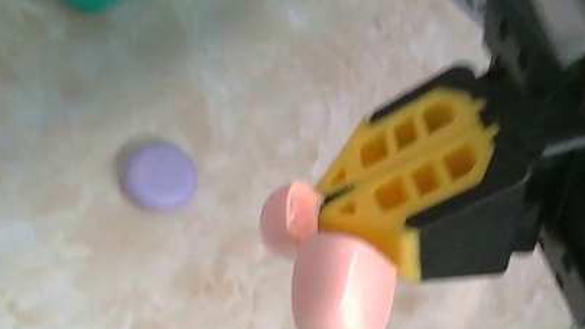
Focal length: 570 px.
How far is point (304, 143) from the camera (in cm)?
47.2
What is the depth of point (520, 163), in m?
0.160
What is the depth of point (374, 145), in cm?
19.1
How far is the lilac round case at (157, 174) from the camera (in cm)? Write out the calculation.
True span ~ 5.1 cm
Opposite edges: (157, 139), (157, 211)
Span in the image = 211 - 139 = 72 px
Distance from the camera = focal length * true span / span in the image = 570 * 5.1 / 72 = 40.4 cm
